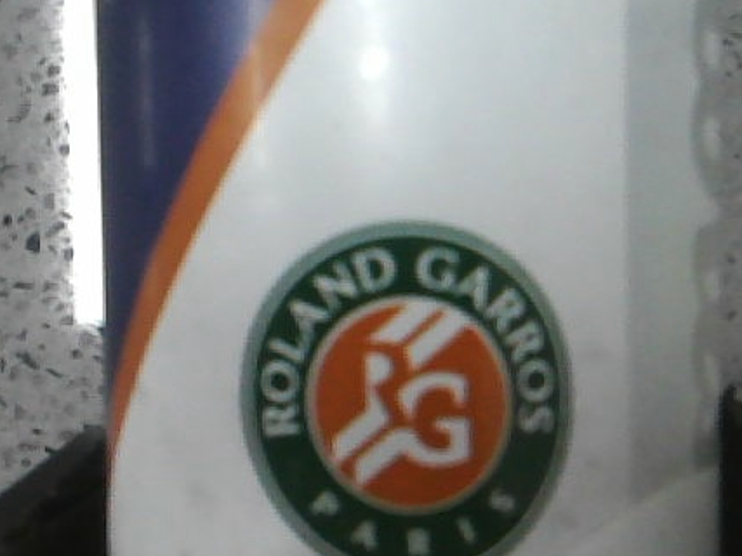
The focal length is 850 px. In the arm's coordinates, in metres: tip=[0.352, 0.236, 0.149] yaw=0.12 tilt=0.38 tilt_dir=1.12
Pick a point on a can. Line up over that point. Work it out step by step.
Can: at (405, 200)
Going straight down, the gripper lands at: (424, 477)
Offset right in the picture: about -0.010 m
Offset up in the picture: about 0.037 m
Picture right, in the arm's axes = (cos(yaw), sin(yaw)) = (cos(0.12), sin(0.12)) = (0.993, 0.120)
Picture up, in the arm's axes = (-sin(yaw), cos(yaw)) = (-0.120, 0.993)
Move = offset right * picture right + offset up * picture up = -0.010 * (0.993, 0.120) + 0.037 * (-0.120, 0.993) = (-0.014, 0.036) m
Goal = tip + move = (0.352, 0.236) + (-0.014, 0.036) = (0.338, 0.272) m
Distance to move = sqrt((-0.014)^2 + 0.036^2) = 0.039 m
Already lined up (within 0.02 m)? 0.039 >= 0.02, so no
